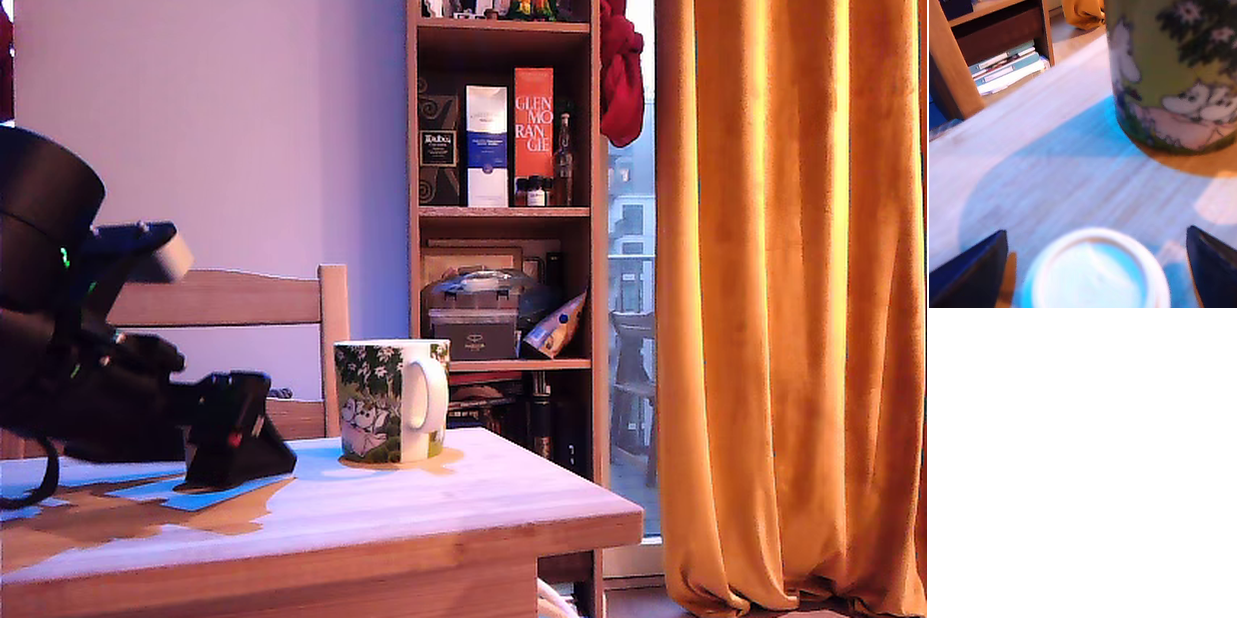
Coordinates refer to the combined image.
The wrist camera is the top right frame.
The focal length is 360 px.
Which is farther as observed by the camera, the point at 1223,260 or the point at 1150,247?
the point at 1150,247

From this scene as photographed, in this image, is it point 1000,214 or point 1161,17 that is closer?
point 1161,17

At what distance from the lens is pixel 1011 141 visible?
18.7cm

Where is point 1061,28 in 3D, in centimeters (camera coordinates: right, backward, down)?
(-10.4, -174.9, -61.2)

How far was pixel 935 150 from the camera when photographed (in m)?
0.185

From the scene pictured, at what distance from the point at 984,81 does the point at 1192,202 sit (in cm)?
110.0

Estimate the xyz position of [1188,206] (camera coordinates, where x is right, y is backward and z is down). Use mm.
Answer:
(45, -152, 22)

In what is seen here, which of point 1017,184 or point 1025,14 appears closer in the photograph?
point 1017,184

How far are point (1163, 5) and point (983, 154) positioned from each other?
111mm

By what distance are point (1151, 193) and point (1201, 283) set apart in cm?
5.2

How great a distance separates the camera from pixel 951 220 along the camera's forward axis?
155 millimetres

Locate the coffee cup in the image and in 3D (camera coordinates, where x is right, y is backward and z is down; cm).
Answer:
(1205, 54), at (4.3, -12.7, -3.5)

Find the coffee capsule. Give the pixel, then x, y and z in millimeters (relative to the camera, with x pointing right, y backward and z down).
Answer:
(1099, 287), at (4, -87, 33)

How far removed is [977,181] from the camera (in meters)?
0.169

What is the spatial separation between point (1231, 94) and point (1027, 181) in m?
0.095

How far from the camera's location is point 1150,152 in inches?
6.90

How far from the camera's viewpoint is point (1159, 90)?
14.6 centimetres

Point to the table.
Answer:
(1024, 173)

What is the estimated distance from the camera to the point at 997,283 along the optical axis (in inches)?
4.58

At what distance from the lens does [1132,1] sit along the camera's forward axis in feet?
0.412
